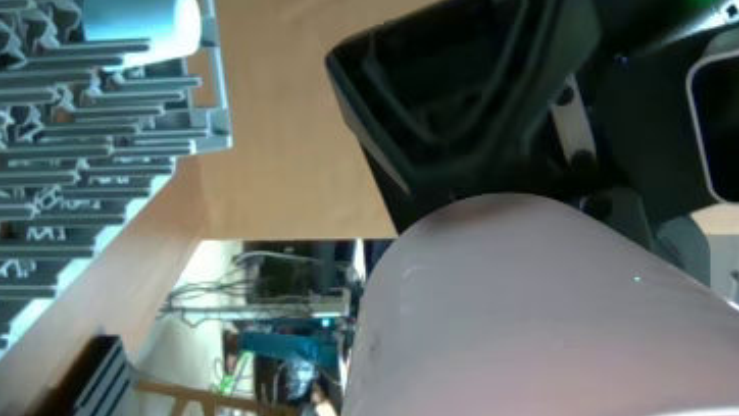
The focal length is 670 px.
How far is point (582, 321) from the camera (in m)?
0.075
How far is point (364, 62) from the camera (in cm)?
16.3
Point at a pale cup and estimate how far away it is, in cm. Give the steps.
Location: (139, 19)
Edges: (82, 31), (201, 18)
Size in the image = sqrt((201 - 82)^2 + (31 - 18)^2) = 120 px
Physical size: about 10.2 cm
Distance from the camera = focal length * physical size / size in the image = 670 * 10.2 / 120 = 56.9 cm
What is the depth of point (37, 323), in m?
0.536
